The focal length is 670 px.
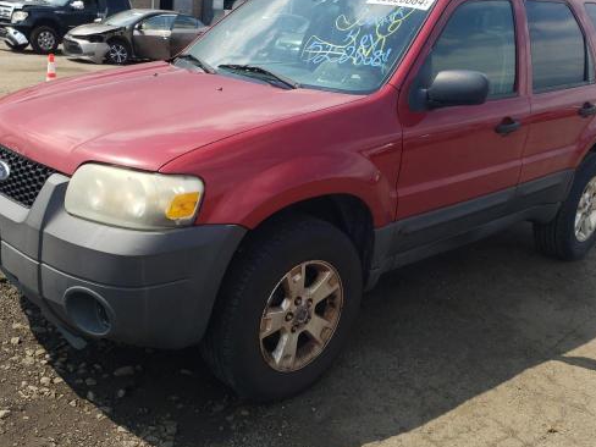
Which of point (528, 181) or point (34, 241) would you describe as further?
point (528, 181)

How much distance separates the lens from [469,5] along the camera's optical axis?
141 inches

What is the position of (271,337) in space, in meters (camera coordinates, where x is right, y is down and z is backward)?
(-0.11, 0.49, -2.91)

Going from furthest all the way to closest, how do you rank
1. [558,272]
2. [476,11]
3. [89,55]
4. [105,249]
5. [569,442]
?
[89,55] > [558,272] > [476,11] > [569,442] > [105,249]

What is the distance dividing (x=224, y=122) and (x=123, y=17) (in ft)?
47.0

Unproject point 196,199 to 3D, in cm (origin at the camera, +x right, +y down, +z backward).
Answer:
(-36, -8, -237)

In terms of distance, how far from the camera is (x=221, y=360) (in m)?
2.67

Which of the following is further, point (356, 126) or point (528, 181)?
point (528, 181)

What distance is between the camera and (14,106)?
307cm

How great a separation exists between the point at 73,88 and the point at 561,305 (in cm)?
318

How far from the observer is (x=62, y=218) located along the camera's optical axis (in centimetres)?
242

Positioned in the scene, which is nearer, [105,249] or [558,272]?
[105,249]

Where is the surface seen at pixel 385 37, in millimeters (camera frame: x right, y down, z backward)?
(435, -930, -3326)

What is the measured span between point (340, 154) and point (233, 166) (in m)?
0.56

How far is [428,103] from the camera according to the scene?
321 cm

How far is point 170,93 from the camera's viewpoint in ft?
10.2

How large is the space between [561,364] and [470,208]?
36.7 inches

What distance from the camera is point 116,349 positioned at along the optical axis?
3.22 meters

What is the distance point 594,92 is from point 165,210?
11.3ft

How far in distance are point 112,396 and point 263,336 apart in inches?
28.6

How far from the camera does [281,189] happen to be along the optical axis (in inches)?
102

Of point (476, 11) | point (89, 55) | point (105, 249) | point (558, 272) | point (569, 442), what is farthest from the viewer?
point (89, 55)

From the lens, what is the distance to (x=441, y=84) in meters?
3.10
